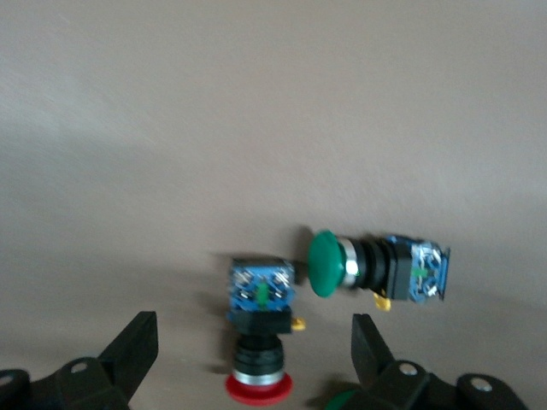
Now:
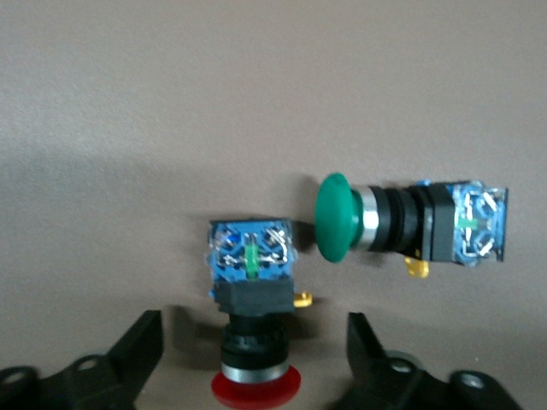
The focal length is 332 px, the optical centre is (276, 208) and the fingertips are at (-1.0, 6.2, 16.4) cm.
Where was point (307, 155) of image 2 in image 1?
[304, 210]
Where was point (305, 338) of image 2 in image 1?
[295, 350]
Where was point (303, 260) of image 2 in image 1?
[298, 291]
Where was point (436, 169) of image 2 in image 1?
[399, 228]
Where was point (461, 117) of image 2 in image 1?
[421, 189]
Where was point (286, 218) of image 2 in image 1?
[286, 258]
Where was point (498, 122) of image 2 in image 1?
[448, 194]
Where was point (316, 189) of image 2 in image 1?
[310, 237]
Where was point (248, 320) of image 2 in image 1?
[256, 339]
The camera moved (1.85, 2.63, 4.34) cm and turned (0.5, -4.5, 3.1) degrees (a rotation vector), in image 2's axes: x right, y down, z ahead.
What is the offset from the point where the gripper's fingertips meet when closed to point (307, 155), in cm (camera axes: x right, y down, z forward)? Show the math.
In image 1: (304, 210)
Lens distortion: small
Without the rotation = (304, 210) rotated by (-0.5, 4.5, -3.1) degrees = (331, 211)
Parallax in y = 211 - 155 = 56 px
Pixels from centre = 211 - 208 = 3 px
Depth = (focal length * move down - pixels from centre * move ahead) / parallax = (332 * 2.63 - 3 * 4.34) / 56 = (873.16 - 13.02) / 56 = 860.14 / 56 = 15.4 cm
Right of the camera = (x - centre x) * depth / focal length = (307 - 276) * 15.4 / 332 = 1.4 cm
Down from the camera = (y - centre y) * depth / focal length = (155 - 208) * 15.4 / 332 = -2.5 cm
Offset = (right, down, depth) - fingertips = (1.4, -2.5, 15.4) - (-1.0, 6.2, 16.4) = (2.4, -8.7, -1.0) cm
Between the fingers? no
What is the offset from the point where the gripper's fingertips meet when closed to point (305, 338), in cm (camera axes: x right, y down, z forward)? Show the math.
In image 1: (295, 350)
Lens distortion: small
Without the rotation = (295, 350) rotated by (-0.5, 4.5, -3.1) degrees = (329, 353)
Parallax in x = 329 - 305 = 24 px
Pixels from centre = 329 - 276 = 53 px
Depth = (focal length * move right - pixels from centre * move ahead) / parallax = (332 * 1.85 - 53 * 4.34) / 24 = (614.2 - 230.02) / 24 = 384.18 / 24 = 16.0 cm
Right of the camera = (x - centre x) * depth / focal length = (305 - 276) * 16.0 / 332 = 1.4 cm
Down from the camera = (y - centre y) * depth / focal length = (338 - 208) * 16.0 / 332 = 6.3 cm
Offset = (right, down, depth) - fingertips = (1.4, 6.3, 16.0) - (-1.0, 6.2, 16.4) = (2.4, 0.1, -0.4) cm
Between the fingers? maybe
